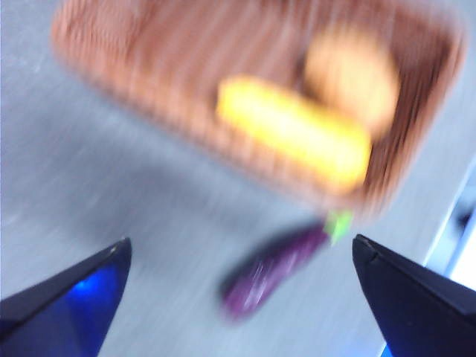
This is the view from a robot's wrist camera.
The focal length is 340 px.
(1) Which way in the onboard image, up or down, gets the tool pointing at the purple eggplant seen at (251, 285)? Reply in plain English.
Solution: Shift down, then it points at the purple eggplant.
(2) Which direction and how far sideways to align the fingertips with the purple eggplant? [cm] Reply in plain English.
Solution: That's 0.8 cm to the right.
(3) What is the forward (approach-axis) distance from the jaw tips to the purple eggplant? [cm] Reply in plain English.
Solution: 16.1 cm forward.
